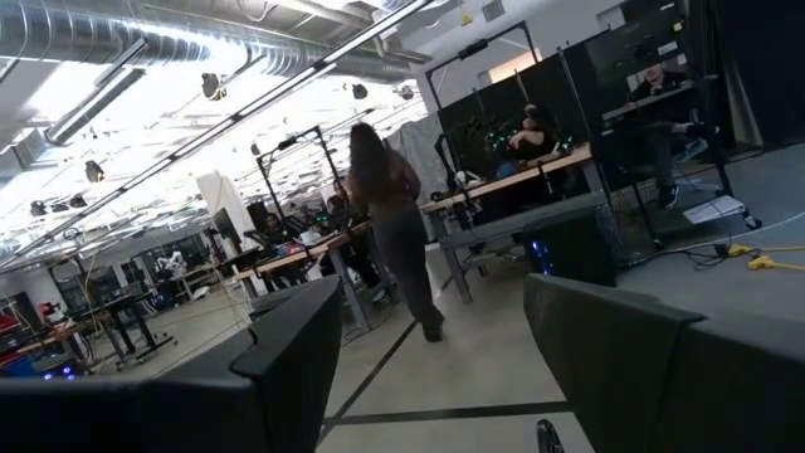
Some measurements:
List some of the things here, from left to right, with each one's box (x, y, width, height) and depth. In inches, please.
silver air duct: [0, 0, 410, 82], 91.5 in
black standing desk: [77, 293, 99, 77], 194.3 in
black ceiling light: [86, 160, 18, 22], 188.7 in
black ceiling light: [201, 73, 25, 28], 168.3 in
wooden workbench: [234, 221, 137, 60], 134.0 in
black ceiling light: [352, 84, 17, 17], 205.7 in
wooden workbench: [420, 143, 172, 71], 102.6 in
black computer tower: [521, 210, 97, 77], 101.1 in
black rolling cart: [558, 3, 204, 246], 109.3 in
yellow cable: [747, 255, 58, 16], 82.6 in

